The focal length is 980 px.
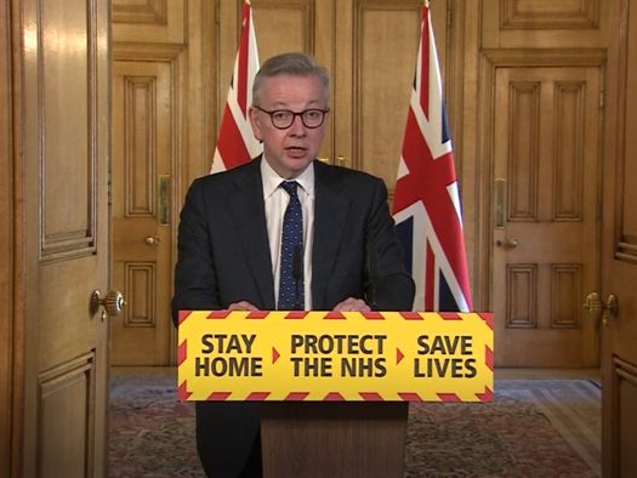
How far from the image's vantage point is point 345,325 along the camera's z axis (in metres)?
1.41

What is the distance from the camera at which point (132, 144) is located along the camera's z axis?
641 centimetres

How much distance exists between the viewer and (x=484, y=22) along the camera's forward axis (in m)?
6.38

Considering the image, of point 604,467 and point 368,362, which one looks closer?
point 368,362

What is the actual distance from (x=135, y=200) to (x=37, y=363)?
13.7 ft

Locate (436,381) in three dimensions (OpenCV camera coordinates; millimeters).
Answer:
(172, 208, 1422)

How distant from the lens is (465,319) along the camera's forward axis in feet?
4.66

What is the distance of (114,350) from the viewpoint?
21.1 feet

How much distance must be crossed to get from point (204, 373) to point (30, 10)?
1.23 meters

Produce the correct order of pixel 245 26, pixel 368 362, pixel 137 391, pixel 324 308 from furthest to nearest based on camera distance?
pixel 137 391
pixel 245 26
pixel 324 308
pixel 368 362

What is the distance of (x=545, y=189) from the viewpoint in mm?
6518

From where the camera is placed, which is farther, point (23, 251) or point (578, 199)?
point (578, 199)

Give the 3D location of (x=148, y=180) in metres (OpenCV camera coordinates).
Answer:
(-1.11, -0.39, 6.41)

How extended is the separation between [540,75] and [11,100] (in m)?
4.83

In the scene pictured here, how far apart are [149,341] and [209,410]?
4.46 m

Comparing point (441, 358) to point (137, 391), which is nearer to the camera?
point (441, 358)

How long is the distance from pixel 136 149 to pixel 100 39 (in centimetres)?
362

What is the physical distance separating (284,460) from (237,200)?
0.74m

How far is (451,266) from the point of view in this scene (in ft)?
15.7

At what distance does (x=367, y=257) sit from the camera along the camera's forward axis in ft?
6.93

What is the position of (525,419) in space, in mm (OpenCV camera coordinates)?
(1114, 967, 5219)

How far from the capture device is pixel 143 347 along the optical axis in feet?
21.3

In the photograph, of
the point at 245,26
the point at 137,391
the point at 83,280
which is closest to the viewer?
the point at 83,280
